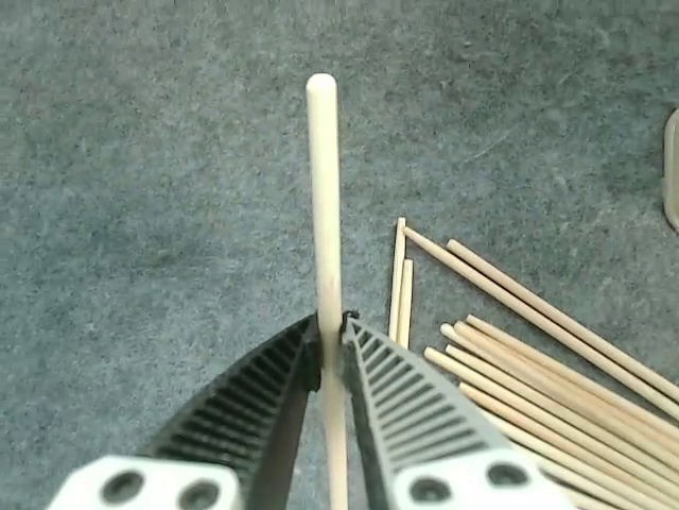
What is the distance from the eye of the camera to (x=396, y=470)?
0.252ft

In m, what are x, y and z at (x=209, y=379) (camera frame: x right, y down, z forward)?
(-0.070, 0.068, 0.258)

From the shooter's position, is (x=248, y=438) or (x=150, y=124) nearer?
(x=248, y=438)

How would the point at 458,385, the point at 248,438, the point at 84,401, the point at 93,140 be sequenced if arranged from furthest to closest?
the point at 93,140 > the point at 84,401 > the point at 458,385 > the point at 248,438

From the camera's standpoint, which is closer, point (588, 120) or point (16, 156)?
point (588, 120)

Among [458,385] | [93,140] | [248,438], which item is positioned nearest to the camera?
[248,438]

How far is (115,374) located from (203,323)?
0.057 meters

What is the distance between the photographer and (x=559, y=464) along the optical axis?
22.8 centimetres

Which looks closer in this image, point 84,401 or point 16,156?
point 84,401

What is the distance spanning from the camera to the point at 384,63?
0.899 feet

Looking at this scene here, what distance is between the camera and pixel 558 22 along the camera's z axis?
0.264 m

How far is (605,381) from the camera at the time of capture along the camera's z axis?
0.763 feet

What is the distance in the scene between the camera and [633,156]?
0.810ft

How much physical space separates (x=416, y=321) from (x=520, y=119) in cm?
12.2

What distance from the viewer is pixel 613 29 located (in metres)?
0.259

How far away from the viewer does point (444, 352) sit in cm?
24.5

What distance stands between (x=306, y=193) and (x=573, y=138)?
0.145 m

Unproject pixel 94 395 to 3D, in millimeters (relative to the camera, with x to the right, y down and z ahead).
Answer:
(-136, 79, 267)

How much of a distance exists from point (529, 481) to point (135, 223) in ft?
0.854

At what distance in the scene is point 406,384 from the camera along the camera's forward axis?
0.096m

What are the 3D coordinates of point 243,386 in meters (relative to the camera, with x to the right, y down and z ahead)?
(-0.020, 0.028, 0.102)

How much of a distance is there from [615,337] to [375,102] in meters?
0.174

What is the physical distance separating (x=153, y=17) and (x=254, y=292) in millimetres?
186
